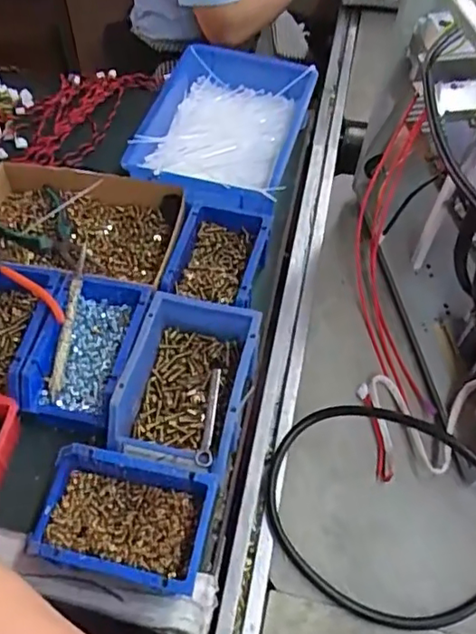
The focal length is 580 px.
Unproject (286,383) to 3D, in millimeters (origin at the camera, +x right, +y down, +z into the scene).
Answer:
(57, 79, 684)

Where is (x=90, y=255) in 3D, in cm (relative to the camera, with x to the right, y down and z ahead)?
(-19.4, -8.1, 75.0)

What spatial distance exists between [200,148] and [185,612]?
0.587 meters

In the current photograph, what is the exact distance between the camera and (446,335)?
701mm

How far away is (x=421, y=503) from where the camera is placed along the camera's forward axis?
61.5 cm

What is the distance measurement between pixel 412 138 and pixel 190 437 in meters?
0.452

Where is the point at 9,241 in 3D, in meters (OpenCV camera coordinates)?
(-0.291, -0.097, 0.723)

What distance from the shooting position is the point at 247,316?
24.73 inches

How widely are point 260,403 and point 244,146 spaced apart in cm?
37.6

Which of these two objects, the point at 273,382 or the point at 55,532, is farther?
the point at 273,382

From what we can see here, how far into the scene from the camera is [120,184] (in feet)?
2.477

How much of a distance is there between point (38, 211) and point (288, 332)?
36.8 cm

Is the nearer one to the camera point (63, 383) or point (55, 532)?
point (55, 532)

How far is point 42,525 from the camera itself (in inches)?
20.82

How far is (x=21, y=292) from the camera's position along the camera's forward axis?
2.217ft

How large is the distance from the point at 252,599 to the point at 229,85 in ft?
2.350

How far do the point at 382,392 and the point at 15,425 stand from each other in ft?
1.346

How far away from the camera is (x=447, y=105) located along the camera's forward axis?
0.617 meters

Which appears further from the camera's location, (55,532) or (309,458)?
(309,458)

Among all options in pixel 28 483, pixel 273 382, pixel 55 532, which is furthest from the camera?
pixel 273 382

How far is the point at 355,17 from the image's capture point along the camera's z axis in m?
1.112

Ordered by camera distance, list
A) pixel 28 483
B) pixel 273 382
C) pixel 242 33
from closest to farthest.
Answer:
pixel 28 483, pixel 273 382, pixel 242 33

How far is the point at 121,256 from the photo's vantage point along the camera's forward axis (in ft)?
2.434
